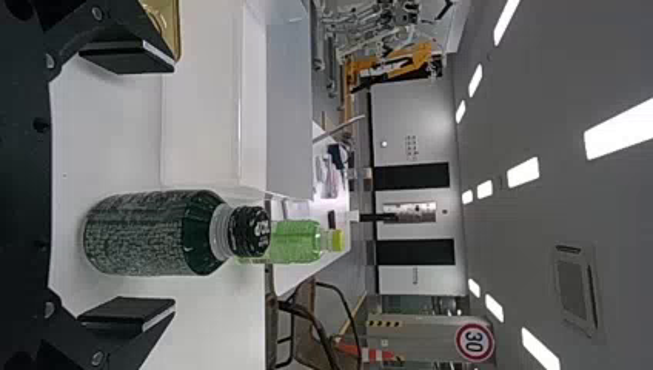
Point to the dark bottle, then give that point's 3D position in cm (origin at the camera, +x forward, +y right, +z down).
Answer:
[142,235], at (23.3, -13.2, 3.6)

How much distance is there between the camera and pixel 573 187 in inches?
125.61

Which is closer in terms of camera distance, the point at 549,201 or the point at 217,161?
the point at 217,161

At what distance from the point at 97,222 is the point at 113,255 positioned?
0.091ft

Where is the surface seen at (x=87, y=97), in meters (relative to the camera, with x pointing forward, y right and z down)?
(0.255, -0.188, -0.066)

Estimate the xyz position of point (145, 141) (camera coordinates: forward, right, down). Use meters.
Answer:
(0.313, -0.175, -0.040)

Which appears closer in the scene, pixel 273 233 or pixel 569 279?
pixel 273 233

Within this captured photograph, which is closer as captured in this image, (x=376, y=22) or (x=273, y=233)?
(x=273, y=233)

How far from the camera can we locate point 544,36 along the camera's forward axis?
3.662 metres

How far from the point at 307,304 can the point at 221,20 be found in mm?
1853

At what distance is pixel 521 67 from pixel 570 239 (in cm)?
225.6

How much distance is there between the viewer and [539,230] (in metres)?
3.868

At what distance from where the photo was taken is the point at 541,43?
3.739 metres

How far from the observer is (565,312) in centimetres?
337.5

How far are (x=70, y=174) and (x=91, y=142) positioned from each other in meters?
0.032

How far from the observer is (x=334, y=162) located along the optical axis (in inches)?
61.57

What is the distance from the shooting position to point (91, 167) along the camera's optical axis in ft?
0.839

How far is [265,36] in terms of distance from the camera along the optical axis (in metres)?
0.609
